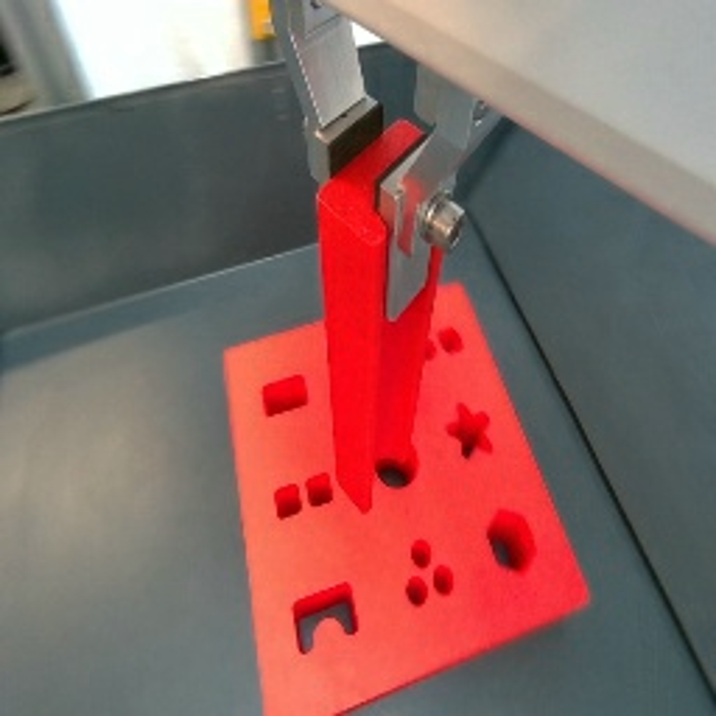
In this photo, of the spot at (499, 641) and the spot at (370, 412), the more distant one is the spot at (499, 641).
The spot at (146, 26) is at a depth of 43 centimeters.
The range offset of the spot at (543, 188) beyond the spot at (468, 513) is 13 centimeters.
Seen from the camera, of the spot at (90, 675) and the spot at (378, 241) the further one is the spot at (90, 675).
Measured in 3D, the distance from the spot at (90, 675) to the spot at (378, 241) is 34 centimeters.
